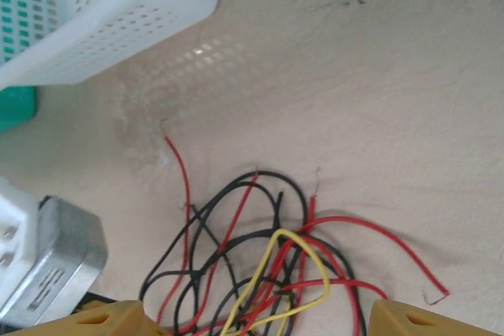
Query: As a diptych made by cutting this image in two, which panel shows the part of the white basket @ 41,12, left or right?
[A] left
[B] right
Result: A
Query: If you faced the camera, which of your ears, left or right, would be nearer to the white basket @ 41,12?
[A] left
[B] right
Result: B
